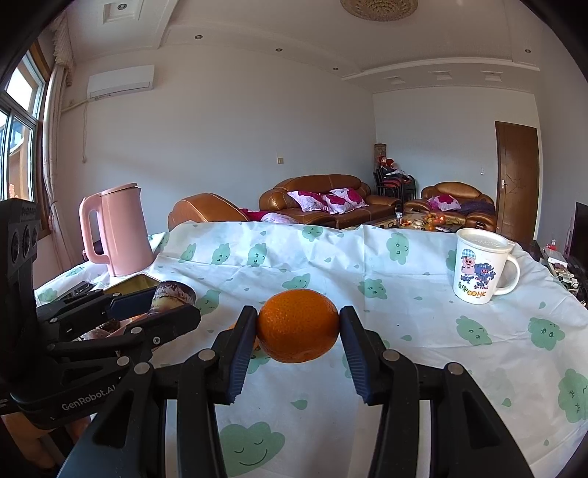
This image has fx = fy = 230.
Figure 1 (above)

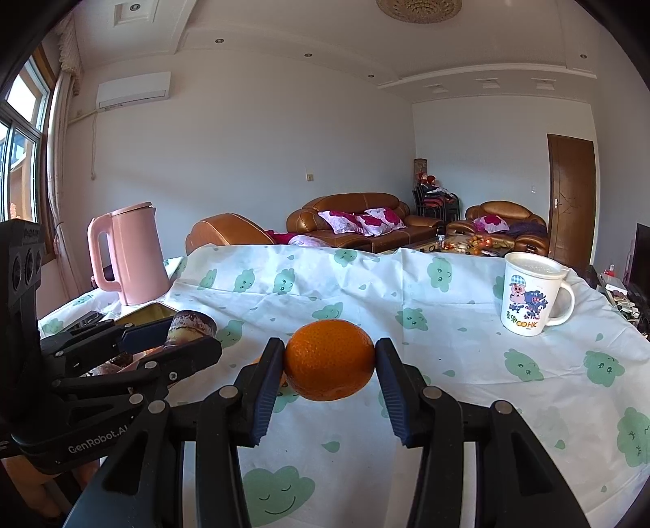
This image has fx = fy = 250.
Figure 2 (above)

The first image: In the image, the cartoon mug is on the right.
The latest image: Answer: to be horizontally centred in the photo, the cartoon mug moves left.
